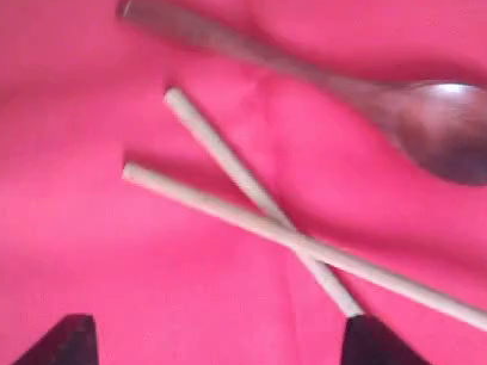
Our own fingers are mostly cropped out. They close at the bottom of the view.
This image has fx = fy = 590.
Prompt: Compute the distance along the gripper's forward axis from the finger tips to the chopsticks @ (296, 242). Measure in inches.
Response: 4.5 in.

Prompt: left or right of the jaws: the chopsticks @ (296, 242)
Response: From what I can see, right.

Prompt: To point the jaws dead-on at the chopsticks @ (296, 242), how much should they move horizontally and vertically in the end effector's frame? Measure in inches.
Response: You'd move 1.2 in to the right and 1.1 in down.

